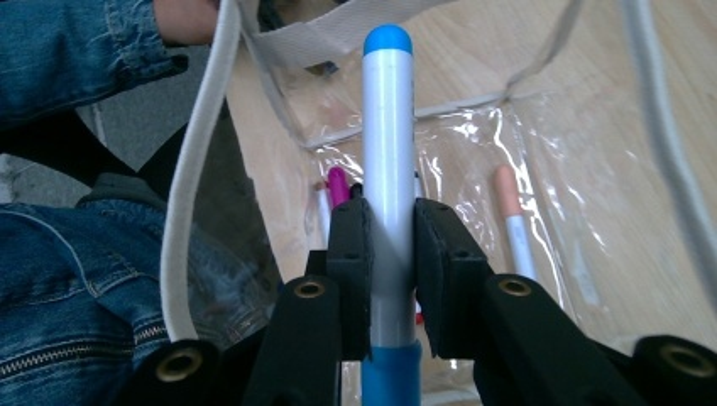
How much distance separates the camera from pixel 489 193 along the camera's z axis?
326 mm

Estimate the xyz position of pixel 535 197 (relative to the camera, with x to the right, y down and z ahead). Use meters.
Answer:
(0.155, -0.005, 0.321)

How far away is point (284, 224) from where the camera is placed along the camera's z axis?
0.338 meters

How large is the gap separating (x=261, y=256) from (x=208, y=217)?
0.265ft

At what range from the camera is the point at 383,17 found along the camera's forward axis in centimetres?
20.9

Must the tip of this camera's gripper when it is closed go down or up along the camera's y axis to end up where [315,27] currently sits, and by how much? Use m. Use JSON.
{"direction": "up", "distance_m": 0.099}

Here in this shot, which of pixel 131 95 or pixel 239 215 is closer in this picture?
pixel 239 215

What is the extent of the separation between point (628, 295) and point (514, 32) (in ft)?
0.848

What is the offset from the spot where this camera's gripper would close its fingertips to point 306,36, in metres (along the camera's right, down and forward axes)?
(-0.035, -0.093, 0.079)

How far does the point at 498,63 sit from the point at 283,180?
235 mm

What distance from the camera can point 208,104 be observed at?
0.140 metres

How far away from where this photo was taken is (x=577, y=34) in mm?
352

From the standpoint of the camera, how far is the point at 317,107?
0.363 meters

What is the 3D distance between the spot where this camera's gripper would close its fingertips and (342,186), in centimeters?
21.2

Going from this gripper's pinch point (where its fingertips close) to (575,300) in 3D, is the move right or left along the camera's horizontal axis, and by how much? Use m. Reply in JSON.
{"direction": "right", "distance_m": 0.170}

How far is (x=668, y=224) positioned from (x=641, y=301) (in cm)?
7.1

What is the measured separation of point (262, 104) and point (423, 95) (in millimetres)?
159

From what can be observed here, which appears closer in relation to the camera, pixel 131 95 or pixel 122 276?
pixel 122 276

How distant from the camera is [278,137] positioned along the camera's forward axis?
35.8 cm

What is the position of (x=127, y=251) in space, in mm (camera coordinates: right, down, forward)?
(-200, 42, 317)

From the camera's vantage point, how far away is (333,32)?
0.660 ft

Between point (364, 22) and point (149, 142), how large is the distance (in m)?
1.072

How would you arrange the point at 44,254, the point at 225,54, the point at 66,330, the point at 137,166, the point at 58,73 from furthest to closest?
the point at 137,166, the point at 58,73, the point at 44,254, the point at 66,330, the point at 225,54

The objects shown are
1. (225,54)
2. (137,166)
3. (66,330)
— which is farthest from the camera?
(137,166)

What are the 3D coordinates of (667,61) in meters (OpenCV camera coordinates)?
(0.286, -0.130, 0.337)

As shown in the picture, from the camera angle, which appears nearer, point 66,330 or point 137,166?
point 66,330

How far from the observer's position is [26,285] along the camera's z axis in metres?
0.261
